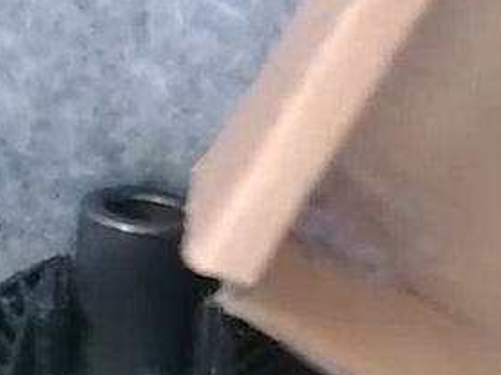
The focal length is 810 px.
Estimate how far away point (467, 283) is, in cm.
14.0
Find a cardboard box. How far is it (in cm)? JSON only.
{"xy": [460, 102], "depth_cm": 13.4}
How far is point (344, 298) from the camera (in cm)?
12.3
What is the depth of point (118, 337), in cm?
12.4
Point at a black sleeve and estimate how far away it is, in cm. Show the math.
Pixel: (125, 345)
Opposite edges: (70, 316), (198, 329)
Size in pixels = √((198 − 70)² + (329 − 316)²) = 129 px
Actual size ≈ 2.0 cm
Depth = focal length × actual size / size in pixels = 810 × 2.0 / 129 = 12.6 cm
